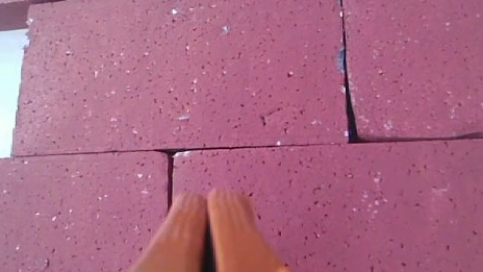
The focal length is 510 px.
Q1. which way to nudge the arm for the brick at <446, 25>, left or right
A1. right

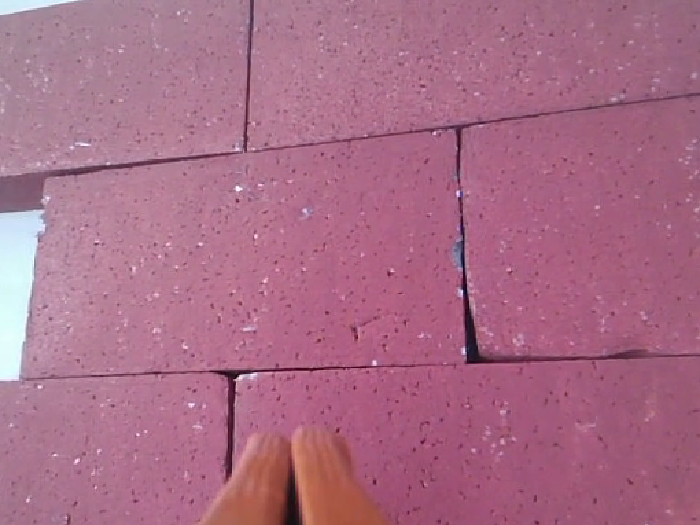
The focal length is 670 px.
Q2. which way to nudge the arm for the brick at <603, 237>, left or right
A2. right

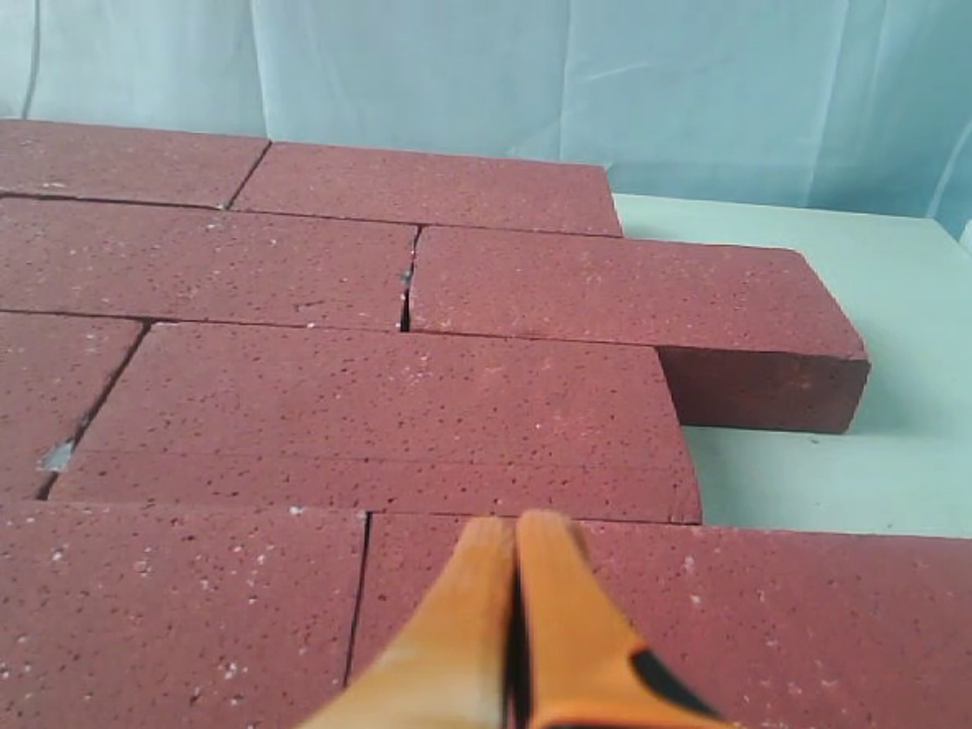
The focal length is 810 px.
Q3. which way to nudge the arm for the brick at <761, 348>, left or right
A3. right

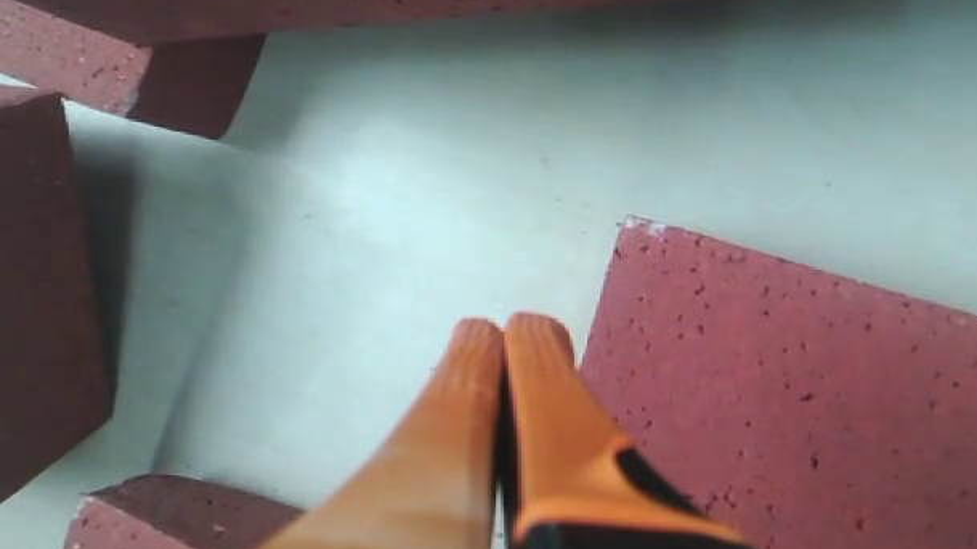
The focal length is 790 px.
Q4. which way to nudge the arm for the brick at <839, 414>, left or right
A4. right

